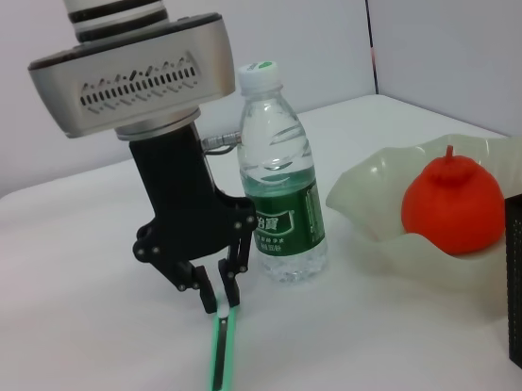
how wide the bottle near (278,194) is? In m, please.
0.059 m.
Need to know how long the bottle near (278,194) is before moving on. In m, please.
0.179 m.
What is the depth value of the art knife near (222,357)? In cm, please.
39.9 cm.
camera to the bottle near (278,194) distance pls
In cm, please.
44.1 cm.
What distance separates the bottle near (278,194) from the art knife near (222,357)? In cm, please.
12.4 cm.
